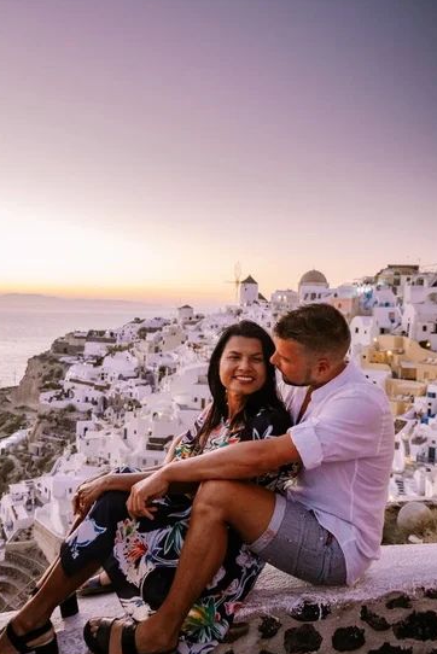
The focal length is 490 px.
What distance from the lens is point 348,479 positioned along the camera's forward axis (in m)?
1.74

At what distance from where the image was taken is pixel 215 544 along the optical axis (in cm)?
155

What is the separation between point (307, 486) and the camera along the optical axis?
1.83 meters

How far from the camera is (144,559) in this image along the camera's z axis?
167cm

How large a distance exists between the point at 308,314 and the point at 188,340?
3424cm

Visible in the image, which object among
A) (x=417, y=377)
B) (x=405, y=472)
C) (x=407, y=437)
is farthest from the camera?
(x=417, y=377)

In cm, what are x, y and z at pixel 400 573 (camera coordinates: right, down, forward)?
(68, 92, 185)

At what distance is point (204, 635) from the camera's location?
1.63 meters

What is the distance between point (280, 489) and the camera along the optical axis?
1846 millimetres

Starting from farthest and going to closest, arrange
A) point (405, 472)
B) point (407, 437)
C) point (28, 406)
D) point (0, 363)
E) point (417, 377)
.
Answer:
point (0, 363)
point (28, 406)
point (417, 377)
point (407, 437)
point (405, 472)

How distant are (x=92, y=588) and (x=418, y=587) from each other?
48.9 inches

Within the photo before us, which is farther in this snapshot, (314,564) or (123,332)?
(123,332)

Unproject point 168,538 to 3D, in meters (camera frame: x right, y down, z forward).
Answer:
(-0.17, 0.73, 1.69)

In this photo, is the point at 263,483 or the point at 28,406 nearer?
the point at 263,483

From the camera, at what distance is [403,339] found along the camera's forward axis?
22706 millimetres

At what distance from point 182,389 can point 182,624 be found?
19994 mm

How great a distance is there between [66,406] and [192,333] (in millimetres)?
10973

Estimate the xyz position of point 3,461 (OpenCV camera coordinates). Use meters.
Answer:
(-11.73, 7.34, 26.65)

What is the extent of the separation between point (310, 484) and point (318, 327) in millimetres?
576

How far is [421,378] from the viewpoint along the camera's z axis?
20.7 m

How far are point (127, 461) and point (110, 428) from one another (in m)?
6.08

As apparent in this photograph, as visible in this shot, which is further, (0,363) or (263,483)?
(0,363)

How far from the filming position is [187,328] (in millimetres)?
40775
